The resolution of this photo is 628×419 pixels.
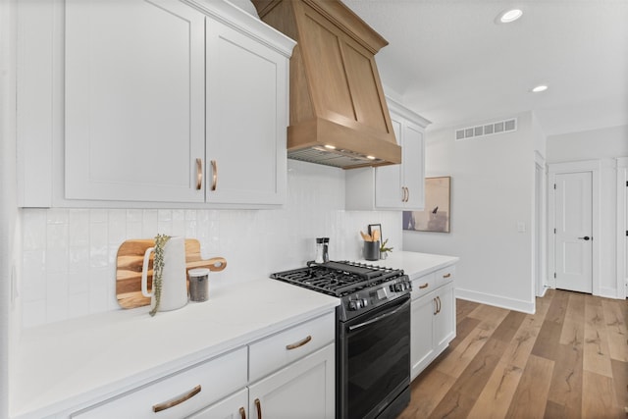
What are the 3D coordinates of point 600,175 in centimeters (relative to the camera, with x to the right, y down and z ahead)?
(443, -53, 447)

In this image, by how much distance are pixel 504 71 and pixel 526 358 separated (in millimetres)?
2691

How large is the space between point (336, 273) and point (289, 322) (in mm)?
857

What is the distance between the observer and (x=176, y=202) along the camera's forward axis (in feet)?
3.99

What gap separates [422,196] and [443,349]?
146cm

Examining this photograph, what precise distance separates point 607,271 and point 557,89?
3.25m

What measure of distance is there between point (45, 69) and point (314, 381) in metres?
1.58

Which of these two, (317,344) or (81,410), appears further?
(317,344)

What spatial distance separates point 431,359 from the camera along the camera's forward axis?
95.7 inches

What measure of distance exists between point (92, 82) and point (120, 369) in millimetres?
949

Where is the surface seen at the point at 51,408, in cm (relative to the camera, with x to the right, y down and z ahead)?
(-65, 49, 71)

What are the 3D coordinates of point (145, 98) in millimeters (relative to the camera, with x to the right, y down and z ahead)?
(-660, -435, 1134)

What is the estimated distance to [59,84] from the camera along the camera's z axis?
0.95m

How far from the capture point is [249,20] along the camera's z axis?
4.70 ft

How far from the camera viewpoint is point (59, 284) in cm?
120

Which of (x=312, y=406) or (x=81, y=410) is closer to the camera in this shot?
(x=81, y=410)

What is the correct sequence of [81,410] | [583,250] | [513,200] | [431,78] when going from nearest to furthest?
[81,410]
[431,78]
[513,200]
[583,250]

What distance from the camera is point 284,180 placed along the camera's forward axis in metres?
1.64

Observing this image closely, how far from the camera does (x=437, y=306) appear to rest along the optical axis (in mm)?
2438

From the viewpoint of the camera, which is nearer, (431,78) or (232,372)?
(232,372)

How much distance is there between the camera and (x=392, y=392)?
1866mm

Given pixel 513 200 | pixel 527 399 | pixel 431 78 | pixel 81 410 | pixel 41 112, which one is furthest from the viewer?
pixel 513 200

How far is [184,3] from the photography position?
1.23 metres
